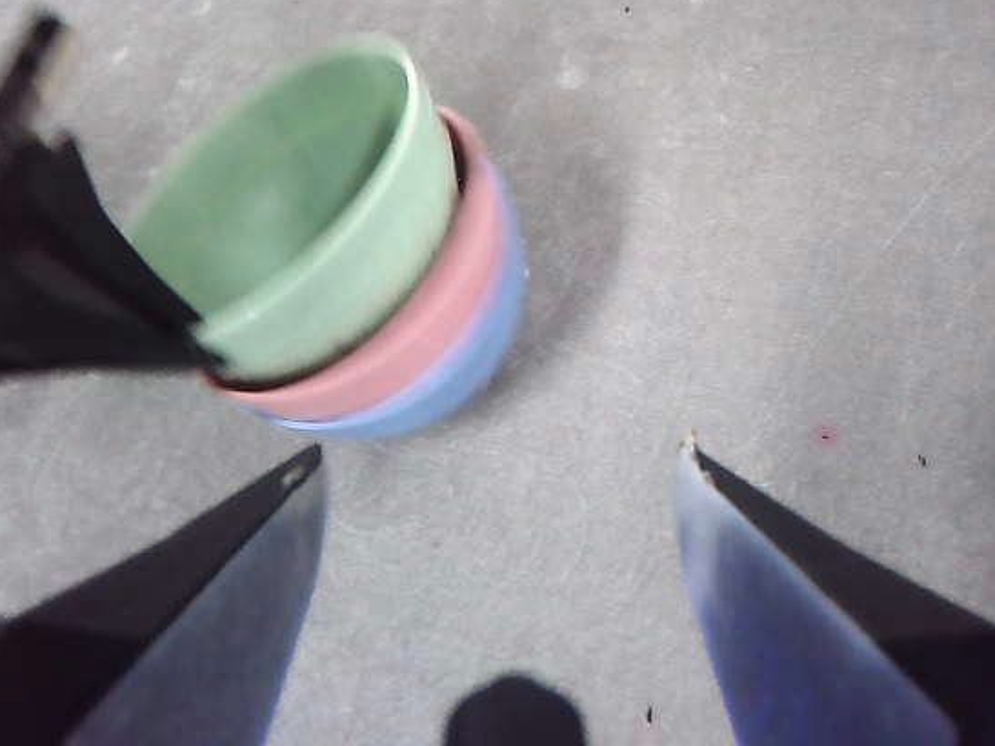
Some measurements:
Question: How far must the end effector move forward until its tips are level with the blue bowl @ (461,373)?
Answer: About 15.8 cm

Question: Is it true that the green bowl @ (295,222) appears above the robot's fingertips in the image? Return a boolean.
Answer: True

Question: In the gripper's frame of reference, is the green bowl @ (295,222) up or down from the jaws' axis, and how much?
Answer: 2.6 cm down

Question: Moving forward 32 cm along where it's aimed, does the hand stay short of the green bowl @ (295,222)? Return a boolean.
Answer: False

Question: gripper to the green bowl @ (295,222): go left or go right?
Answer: Left

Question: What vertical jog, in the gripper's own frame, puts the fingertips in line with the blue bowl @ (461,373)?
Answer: 6.0 cm down

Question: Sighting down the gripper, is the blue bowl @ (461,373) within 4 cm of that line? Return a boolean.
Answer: False

